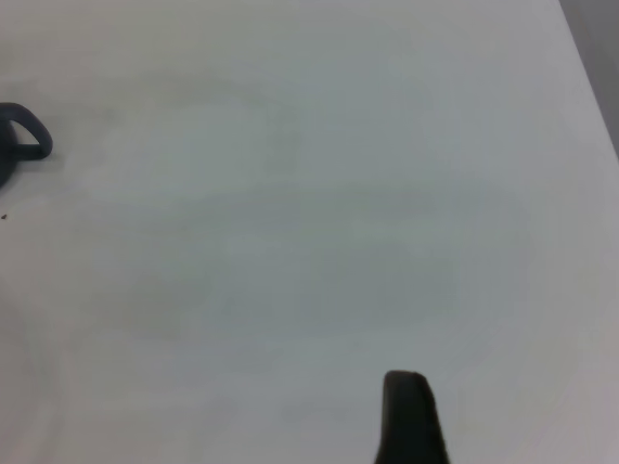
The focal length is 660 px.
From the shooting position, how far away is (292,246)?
1.783 feet

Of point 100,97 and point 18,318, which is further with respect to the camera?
point 100,97

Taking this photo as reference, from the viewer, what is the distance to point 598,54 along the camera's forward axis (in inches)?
33.03

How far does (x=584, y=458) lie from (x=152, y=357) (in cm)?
31.6

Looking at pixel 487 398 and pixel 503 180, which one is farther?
pixel 503 180

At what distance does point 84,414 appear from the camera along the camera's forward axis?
0.469 metres

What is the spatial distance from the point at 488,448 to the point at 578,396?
0.080 metres

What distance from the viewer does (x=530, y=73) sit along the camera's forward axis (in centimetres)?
64.9

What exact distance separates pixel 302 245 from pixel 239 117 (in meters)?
0.148

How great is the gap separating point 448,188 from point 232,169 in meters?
0.189

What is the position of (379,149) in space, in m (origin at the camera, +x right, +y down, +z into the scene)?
(0.064, -0.075, 0.597)

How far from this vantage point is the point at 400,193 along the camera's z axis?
1.881 ft

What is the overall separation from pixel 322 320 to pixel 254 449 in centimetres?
10.9

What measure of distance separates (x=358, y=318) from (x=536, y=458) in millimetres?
157

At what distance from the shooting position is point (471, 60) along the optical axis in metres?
0.655

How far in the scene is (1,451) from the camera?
455 millimetres

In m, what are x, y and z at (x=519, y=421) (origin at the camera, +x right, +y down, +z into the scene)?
(0.150, 0.135, 0.477)

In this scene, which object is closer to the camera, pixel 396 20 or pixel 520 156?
pixel 520 156

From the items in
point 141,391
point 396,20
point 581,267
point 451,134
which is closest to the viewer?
point 141,391

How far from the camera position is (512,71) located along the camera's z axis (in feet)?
2.131

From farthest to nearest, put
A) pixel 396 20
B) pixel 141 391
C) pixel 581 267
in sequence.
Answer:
pixel 396 20
pixel 581 267
pixel 141 391

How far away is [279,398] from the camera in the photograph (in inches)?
18.87

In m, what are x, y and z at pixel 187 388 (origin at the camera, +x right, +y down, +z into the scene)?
(-0.090, 0.115, 0.481)
